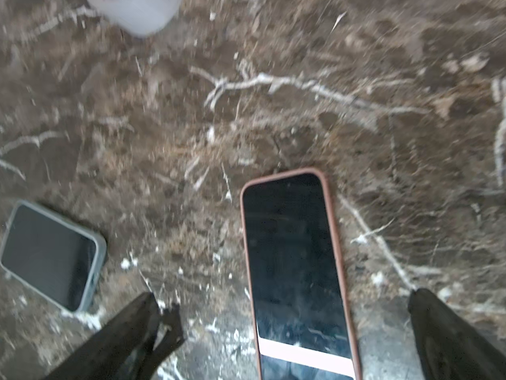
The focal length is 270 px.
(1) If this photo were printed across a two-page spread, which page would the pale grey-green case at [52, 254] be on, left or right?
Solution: left
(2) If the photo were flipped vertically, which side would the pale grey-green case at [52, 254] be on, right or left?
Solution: left
